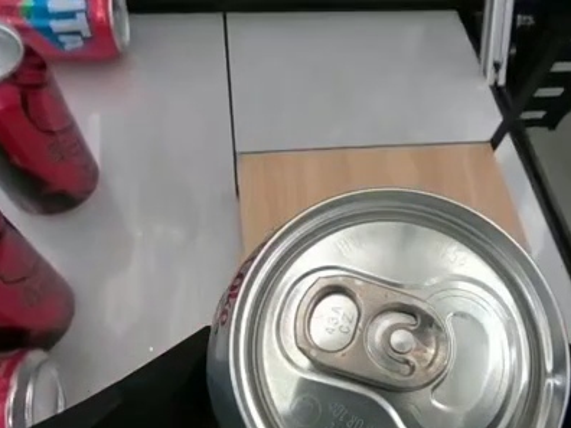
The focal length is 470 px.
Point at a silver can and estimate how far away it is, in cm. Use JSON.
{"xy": [390, 382], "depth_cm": 7.8}
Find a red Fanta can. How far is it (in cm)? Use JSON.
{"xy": [75, 29], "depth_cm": 36.4}
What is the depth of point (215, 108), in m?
0.403
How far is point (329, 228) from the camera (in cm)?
8.9
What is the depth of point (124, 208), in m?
0.353
